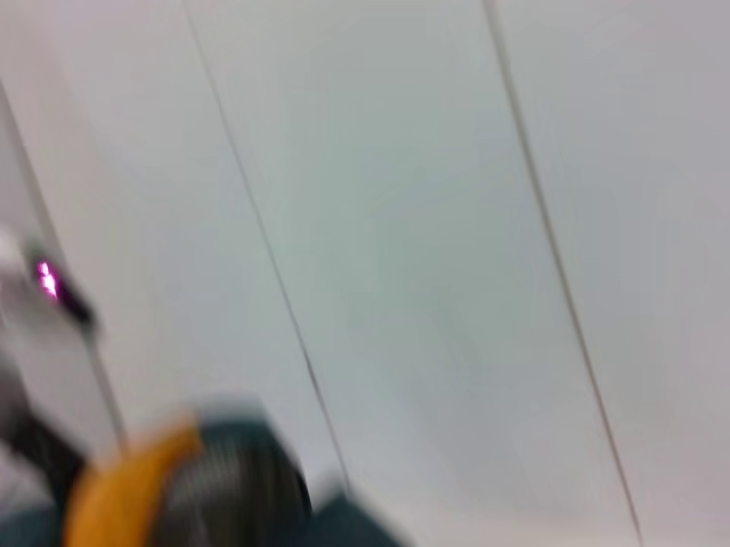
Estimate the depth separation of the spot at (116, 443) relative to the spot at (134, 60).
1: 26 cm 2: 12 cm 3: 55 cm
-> 3
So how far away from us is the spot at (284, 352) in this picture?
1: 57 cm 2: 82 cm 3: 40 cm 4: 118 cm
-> 2
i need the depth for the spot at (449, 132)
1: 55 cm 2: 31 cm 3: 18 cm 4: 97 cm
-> 1
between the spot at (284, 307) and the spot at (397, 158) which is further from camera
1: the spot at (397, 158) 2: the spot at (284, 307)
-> 2
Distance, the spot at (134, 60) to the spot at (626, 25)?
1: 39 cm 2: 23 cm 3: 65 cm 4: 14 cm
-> 3
